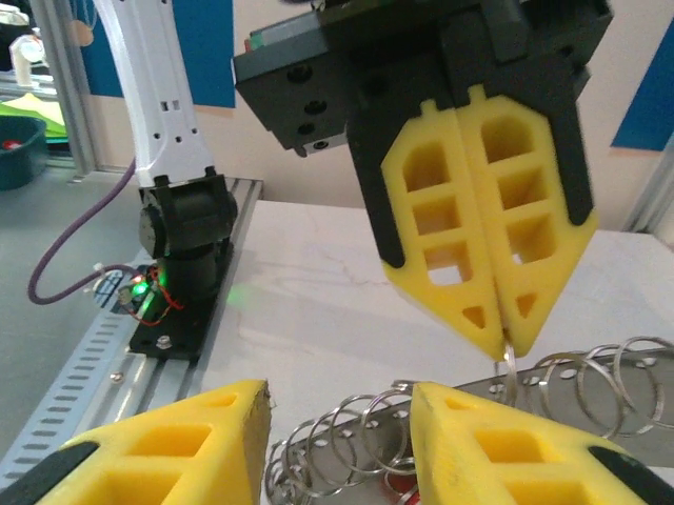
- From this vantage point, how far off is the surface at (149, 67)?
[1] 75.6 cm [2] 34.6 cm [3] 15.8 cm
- [2] 34.6 cm
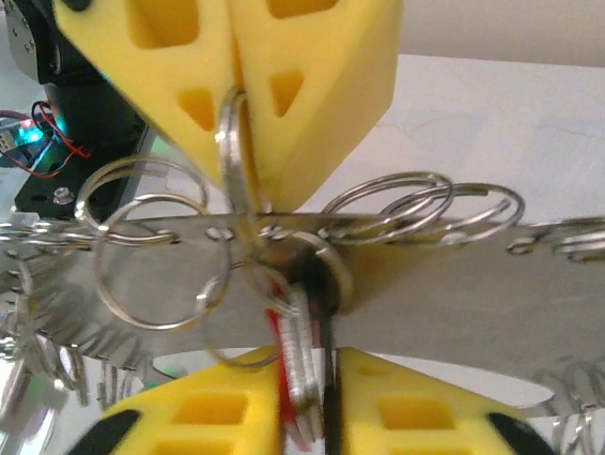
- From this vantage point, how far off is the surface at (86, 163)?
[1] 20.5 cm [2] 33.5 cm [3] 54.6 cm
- [2] 33.5 cm
